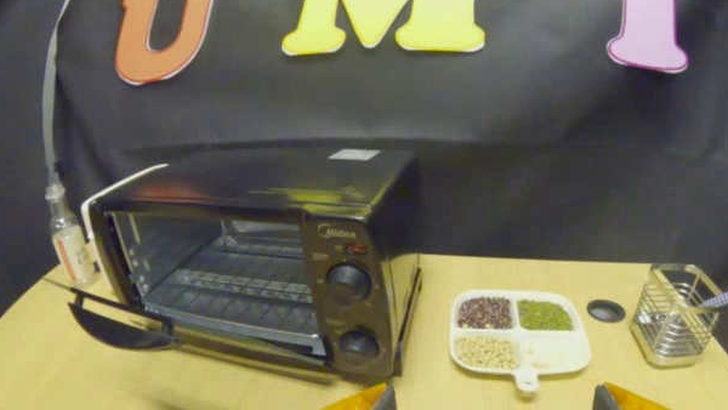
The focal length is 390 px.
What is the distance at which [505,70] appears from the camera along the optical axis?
590 mm

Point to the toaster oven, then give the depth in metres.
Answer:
(261, 265), 0.533 metres

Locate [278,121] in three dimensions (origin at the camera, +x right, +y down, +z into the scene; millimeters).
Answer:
(-170, -176, 710)

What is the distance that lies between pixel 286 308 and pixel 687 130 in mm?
728

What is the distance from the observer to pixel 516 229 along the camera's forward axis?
0.662 metres

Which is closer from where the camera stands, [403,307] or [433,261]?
[403,307]

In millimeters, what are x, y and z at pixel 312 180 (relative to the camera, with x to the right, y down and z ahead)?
(-53, -29, 395)

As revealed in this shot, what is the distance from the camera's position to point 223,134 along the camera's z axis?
73.8 centimetres

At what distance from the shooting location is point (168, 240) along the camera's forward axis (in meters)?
0.481

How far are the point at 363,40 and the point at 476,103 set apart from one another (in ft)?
0.794

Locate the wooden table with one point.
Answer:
(79,404)

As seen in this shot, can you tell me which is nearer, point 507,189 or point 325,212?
point 325,212

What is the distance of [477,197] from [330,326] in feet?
1.385

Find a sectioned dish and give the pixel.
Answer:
[518, 331]

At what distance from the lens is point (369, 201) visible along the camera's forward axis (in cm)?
32.0

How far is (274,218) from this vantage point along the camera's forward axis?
12.41 inches

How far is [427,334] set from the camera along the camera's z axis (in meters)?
0.428

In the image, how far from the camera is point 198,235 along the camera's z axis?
552 mm

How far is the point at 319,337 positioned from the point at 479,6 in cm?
61.8
